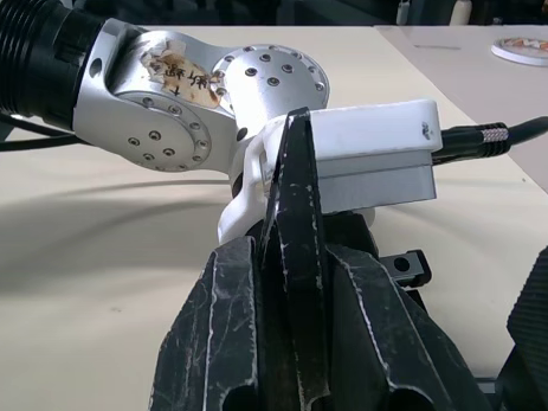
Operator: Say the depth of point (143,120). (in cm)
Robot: 21.2 centimetres
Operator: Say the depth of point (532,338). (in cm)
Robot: 10.2 centimetres
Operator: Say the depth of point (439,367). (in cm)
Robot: 6.1 centimetres
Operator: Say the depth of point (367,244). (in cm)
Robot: 15.1 centimetres
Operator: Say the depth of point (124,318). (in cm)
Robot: 21.1 centimetres
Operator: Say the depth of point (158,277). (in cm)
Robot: 23.4 centimetres
